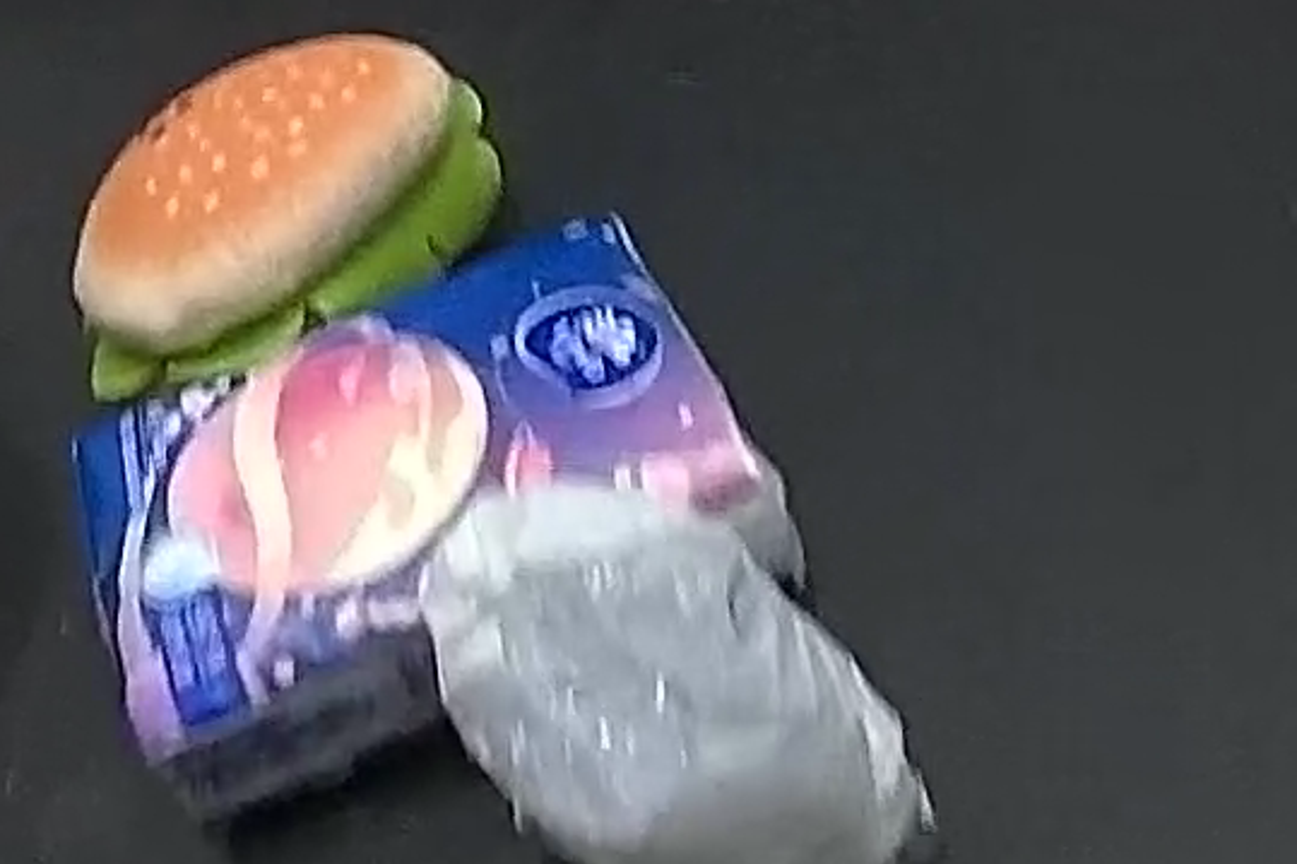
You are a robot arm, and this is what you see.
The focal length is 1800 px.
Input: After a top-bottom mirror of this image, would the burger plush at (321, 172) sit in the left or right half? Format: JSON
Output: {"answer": "left"}
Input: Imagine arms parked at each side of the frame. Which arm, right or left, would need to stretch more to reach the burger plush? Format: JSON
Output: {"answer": "right"}
